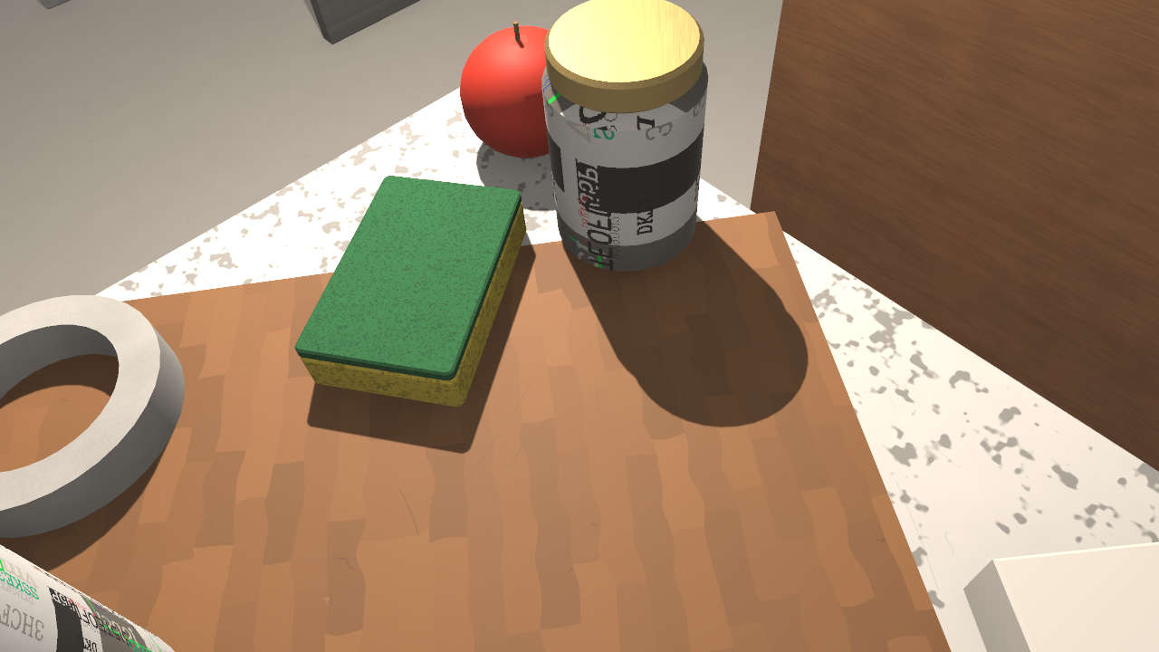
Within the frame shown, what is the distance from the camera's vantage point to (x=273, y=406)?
1.186 ft

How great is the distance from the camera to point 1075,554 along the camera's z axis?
10.51 inches

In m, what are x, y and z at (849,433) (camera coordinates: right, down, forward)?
(0.115, 0.046, 0.336)

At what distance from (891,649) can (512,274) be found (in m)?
0.24

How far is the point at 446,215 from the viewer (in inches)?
15.30

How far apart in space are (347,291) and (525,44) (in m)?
0.16

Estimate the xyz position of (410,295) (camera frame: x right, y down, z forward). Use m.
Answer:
(-0.077, -0.014, 0.359)

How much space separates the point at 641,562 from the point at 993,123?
0.51 metres

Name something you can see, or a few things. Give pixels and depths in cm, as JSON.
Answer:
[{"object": "sponge", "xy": [416, 291], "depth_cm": 36.1}]

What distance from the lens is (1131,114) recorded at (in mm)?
549

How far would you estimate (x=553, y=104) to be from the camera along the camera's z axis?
33.2 centimetres

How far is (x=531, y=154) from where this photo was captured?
432 millimetres

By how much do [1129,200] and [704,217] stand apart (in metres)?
0.38

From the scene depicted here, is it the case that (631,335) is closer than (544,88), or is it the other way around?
(544,88)

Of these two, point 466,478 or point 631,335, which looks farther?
point 631,335

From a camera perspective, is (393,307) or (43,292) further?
(43,292)

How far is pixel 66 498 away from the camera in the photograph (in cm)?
32.1

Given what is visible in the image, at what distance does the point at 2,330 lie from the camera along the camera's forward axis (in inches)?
14.45
